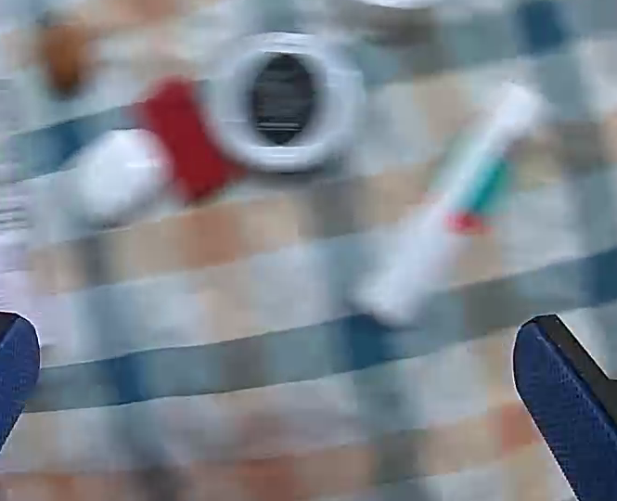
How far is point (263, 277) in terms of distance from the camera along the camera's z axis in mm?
309

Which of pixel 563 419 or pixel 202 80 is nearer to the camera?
pixel 563 419

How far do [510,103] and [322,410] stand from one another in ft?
0.639

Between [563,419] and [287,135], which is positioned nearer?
[563,419]

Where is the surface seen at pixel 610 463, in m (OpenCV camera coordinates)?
(0.047, 0.035, 0.076)

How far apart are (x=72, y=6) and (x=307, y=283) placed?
0.225 metres

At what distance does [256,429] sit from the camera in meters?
0.311

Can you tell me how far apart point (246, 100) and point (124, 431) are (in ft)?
0.684

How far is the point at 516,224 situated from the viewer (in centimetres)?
29.2

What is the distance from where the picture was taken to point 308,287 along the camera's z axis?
0.307 metres

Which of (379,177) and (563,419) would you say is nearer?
(563,419)

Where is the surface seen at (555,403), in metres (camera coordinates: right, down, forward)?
(0.046, 0.030, 0.097)

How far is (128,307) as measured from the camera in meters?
0.317

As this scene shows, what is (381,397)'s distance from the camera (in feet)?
0.997

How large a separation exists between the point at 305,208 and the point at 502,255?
0.110 meters

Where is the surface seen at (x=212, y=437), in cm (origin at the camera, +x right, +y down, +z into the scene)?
(-5.4, 11.0, 31.5)

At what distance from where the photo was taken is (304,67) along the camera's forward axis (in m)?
0.284

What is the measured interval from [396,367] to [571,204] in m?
0.129

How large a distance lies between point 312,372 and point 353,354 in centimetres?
2.4

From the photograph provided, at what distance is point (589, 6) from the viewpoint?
0.270m

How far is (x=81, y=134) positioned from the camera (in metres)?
0.316
